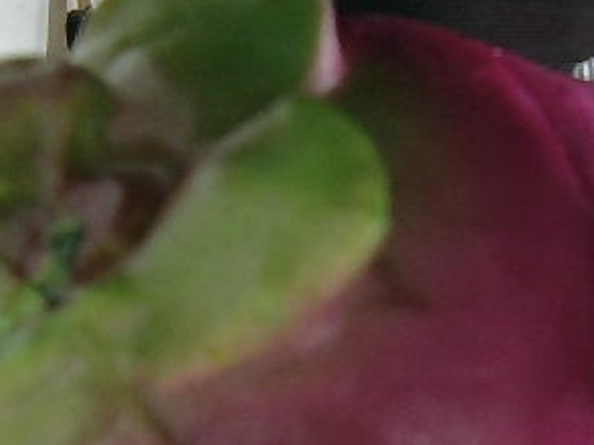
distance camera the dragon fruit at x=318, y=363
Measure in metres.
0.085 m
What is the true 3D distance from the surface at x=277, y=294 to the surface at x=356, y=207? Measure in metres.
0.010 m
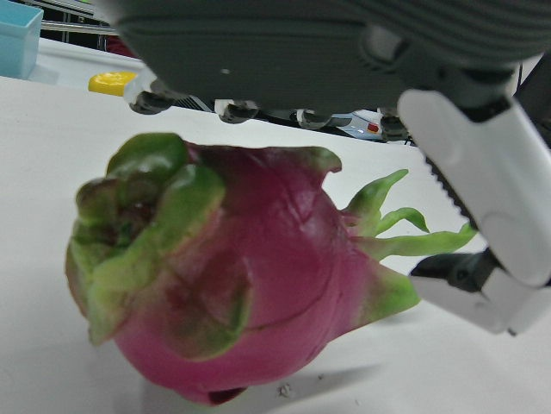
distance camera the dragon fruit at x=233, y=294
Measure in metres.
0.118 m
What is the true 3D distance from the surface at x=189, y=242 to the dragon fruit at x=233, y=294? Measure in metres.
0.021 m
